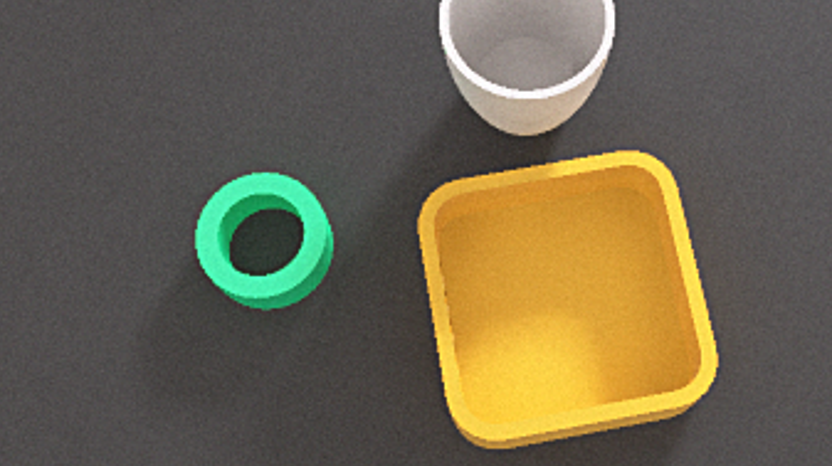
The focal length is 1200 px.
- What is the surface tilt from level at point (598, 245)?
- about 0°
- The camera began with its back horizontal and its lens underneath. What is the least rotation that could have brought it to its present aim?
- about 17°
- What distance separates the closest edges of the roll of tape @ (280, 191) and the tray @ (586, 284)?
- about 3.5 cm
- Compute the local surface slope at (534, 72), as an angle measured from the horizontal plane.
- about 0°
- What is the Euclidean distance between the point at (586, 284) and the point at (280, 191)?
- about 12.0 cm
